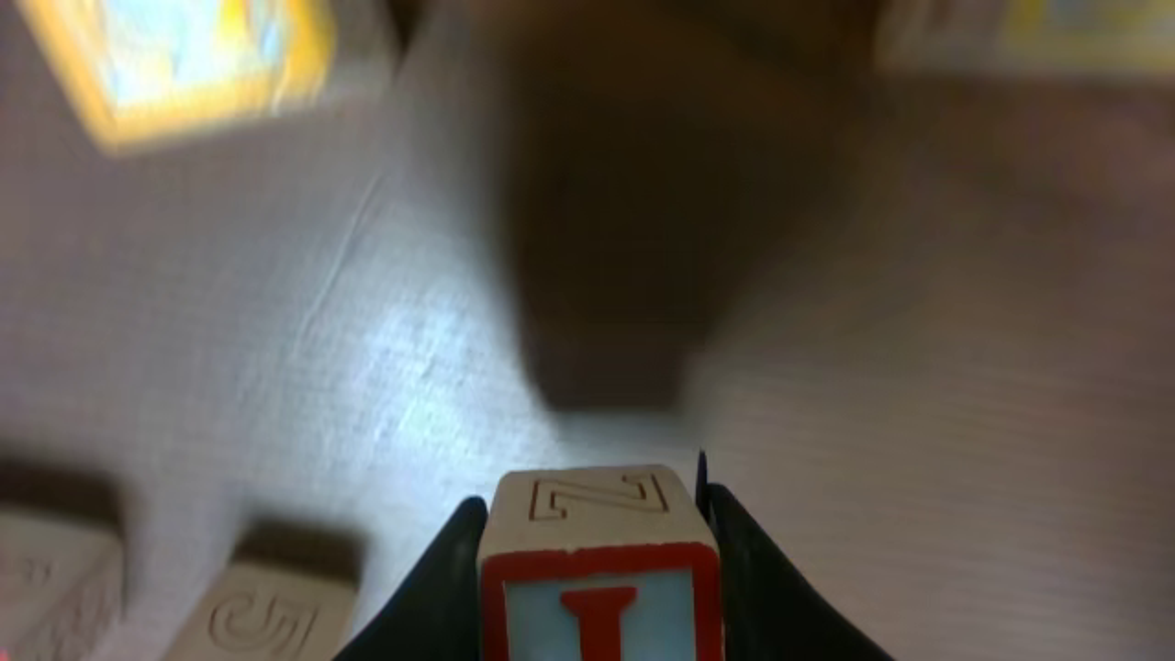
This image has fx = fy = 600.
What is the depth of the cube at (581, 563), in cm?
7.3
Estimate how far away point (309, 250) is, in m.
0.106
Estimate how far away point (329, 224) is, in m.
0.105
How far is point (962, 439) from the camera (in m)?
0.128
